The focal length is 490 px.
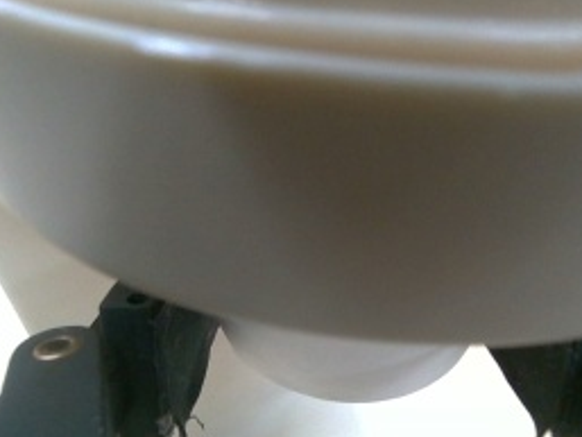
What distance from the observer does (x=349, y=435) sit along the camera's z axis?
0.629 feet

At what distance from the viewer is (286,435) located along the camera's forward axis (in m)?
0.192

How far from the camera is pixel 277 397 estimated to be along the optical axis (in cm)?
20.5

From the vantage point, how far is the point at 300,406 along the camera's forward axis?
0.201 m

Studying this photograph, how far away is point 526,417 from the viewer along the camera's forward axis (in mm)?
203

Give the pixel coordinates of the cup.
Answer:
(352, 365)

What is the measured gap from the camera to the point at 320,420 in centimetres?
19.7

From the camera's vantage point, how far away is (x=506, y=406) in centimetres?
20.7
